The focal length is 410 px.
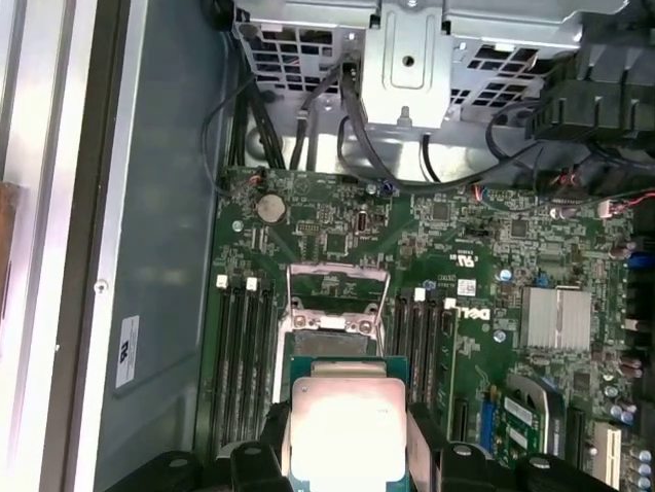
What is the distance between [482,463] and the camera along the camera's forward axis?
3.95 inches

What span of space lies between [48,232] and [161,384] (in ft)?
0.589

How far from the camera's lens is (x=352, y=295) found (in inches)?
11.54

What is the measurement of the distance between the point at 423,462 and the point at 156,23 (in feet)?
0.669

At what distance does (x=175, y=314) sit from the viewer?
238 millimetres

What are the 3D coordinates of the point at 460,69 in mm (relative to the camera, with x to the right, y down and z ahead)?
(84, -112, 258)

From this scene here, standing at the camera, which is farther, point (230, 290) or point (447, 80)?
point (230, 290)

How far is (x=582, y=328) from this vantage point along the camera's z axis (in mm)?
281

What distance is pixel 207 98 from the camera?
0.863 ft

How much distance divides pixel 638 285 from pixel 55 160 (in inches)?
17.69

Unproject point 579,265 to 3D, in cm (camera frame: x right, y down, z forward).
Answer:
(18.3, 1.4, 29.5)

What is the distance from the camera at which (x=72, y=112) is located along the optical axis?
0.322m

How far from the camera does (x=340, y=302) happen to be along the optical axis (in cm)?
29.2

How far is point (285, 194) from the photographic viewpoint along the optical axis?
29.8 centimetres

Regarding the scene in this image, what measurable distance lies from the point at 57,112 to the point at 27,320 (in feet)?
0.543

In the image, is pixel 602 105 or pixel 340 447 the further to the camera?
pixel 602 105

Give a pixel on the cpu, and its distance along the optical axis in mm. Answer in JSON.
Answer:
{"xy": [344, 425], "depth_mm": 148}

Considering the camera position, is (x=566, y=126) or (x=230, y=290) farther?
(x=230, y=290)
